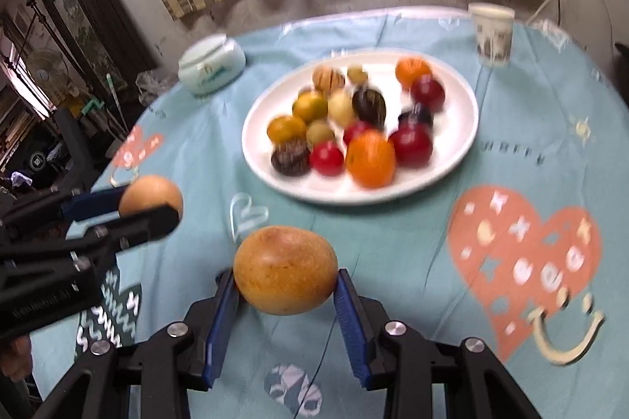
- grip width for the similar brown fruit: 0.041 meters.
